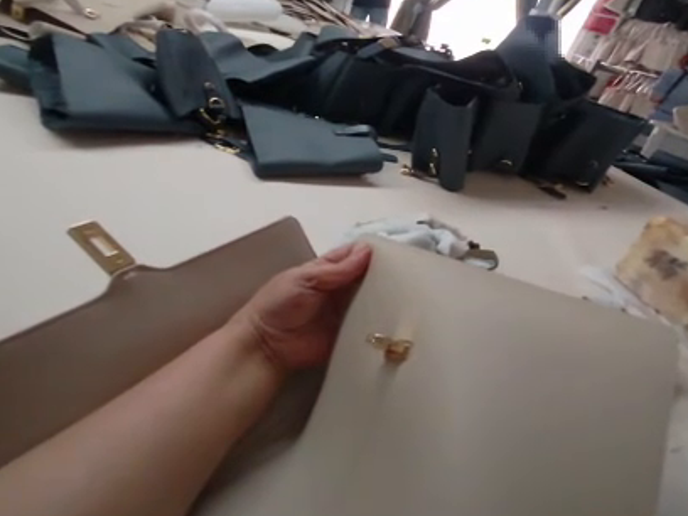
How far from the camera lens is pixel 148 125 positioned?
694 mm

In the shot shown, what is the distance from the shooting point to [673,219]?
0.571 metres

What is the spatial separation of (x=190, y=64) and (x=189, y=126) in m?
0.122

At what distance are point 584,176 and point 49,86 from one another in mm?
844

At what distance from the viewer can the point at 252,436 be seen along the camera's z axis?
0.346 meters

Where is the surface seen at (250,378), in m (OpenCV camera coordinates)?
(-0.050, 0.083, 0.328)

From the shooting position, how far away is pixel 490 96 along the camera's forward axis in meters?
0.755

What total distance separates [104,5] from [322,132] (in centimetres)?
69.7

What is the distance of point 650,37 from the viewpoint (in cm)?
507.6

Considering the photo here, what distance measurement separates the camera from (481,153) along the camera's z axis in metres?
0.822

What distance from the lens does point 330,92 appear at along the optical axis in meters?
0.891

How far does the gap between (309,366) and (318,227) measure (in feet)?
0.649

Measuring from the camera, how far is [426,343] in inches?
11.40

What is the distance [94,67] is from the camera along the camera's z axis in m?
0.683

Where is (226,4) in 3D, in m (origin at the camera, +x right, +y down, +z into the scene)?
(-0.367, -1.013, 1.474)

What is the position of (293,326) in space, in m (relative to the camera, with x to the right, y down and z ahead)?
(-0.029, 0.052, 0.349)

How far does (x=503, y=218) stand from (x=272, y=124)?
365 millimetres
